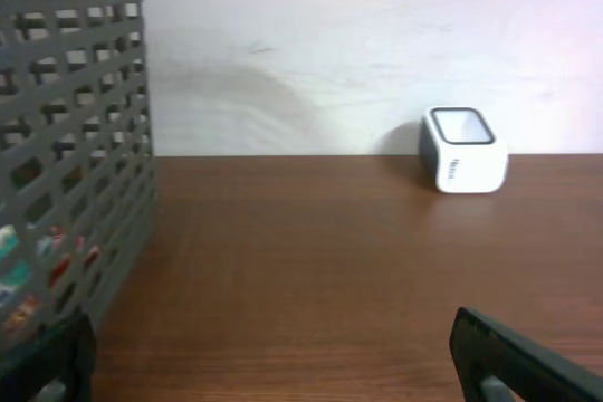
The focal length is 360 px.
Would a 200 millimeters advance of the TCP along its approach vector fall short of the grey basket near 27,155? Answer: Nope
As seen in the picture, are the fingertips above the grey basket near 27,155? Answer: Nope.
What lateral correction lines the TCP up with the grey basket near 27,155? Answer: My estimate is 12.8 centimeters to the left.
